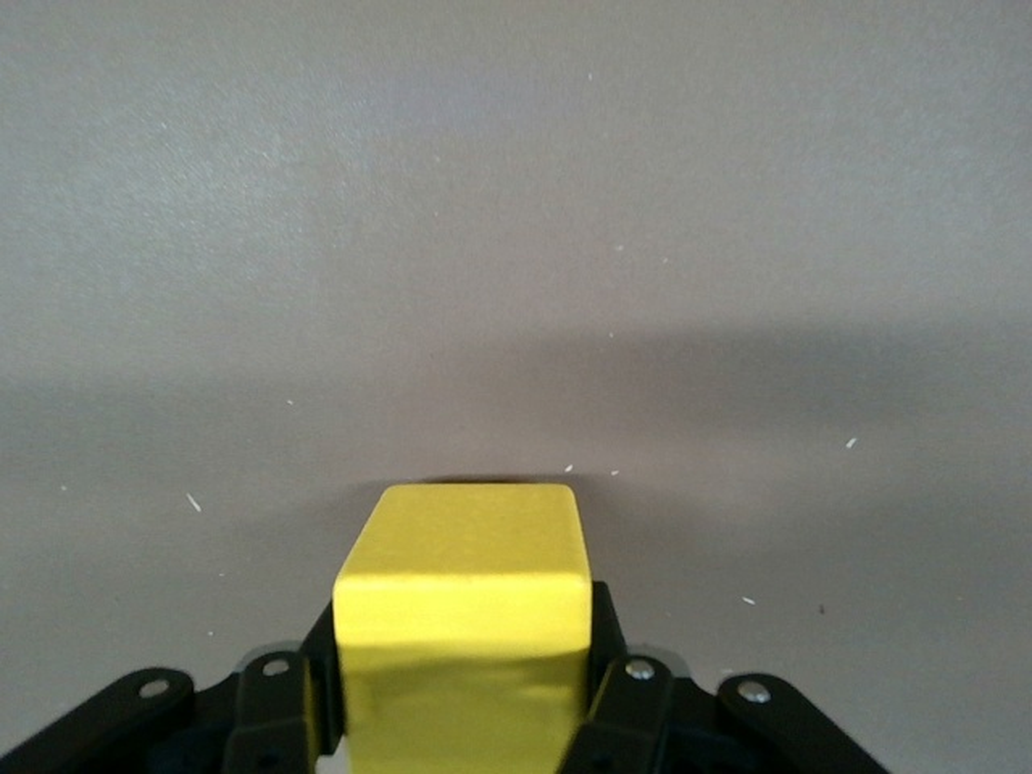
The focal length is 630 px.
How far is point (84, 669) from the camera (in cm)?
19.6
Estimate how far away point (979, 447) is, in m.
0.177
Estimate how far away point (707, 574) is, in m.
0.186
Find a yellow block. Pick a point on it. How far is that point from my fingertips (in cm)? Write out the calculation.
Where the fingertips would meet: at (478, 616), depth ≈ 16.4 cm
Yellow block: at (463, 584), depth ≈ 11.7 cm
Forward = object depth − fingertip depth = 11.7 − 16.4 = -4.7 cm
Right of the fingertips ≈ 0.0 cm
Down from the fingertips ≈ -2.3 cm
Straight-line distance = √(forward² + right² + down²) = √((-4.7)² + 0.0² + (-2.3)²) = 5.2 cm
